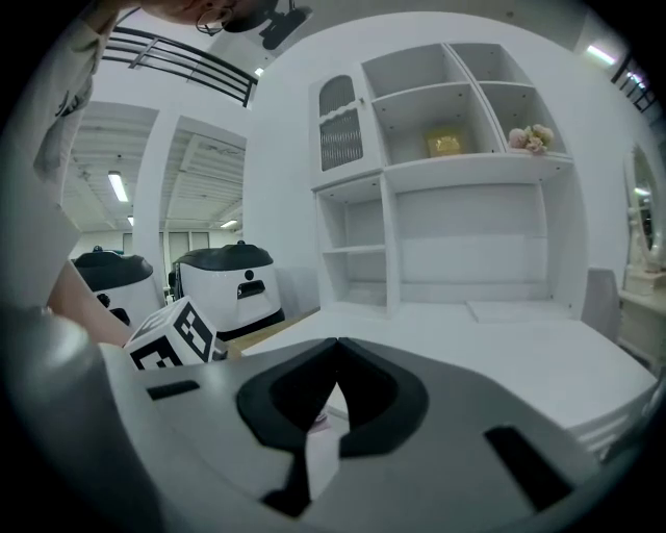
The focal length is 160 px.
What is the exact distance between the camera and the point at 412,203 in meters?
0.638

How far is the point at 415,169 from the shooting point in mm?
430

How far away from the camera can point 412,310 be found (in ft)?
1.832

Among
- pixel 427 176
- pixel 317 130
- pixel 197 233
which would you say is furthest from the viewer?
pixel 197 233

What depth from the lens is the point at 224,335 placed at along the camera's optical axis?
2.000 feet

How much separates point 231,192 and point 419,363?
4335 millimetres

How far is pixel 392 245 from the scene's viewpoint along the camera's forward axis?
1.632ft

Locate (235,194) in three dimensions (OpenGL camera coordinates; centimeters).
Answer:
(-244.2, 171.5, -327.5)

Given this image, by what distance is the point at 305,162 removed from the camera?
0.921 meters

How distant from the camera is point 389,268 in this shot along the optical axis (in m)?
0.488

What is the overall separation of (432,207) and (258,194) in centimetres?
133.8

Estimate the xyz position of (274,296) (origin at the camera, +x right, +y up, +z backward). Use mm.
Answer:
(-369, -192, -897)

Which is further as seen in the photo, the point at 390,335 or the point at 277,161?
the point at 277,161

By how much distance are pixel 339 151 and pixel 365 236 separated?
40.0cm

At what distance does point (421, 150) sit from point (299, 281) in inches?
40.24

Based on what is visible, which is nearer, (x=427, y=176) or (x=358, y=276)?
(x=427, y=176)

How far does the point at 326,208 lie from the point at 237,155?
8.109 ft

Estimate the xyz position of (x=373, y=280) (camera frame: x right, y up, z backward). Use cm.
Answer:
(18.4, -8.0, -76.0)

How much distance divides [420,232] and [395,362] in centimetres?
68.7

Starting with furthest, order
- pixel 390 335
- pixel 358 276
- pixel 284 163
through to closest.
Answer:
pixel 284 163
pixel 358 276
pixel 390 335

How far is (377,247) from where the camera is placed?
0.504 m

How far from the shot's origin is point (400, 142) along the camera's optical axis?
0.598m

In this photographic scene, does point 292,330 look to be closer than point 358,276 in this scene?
Yes
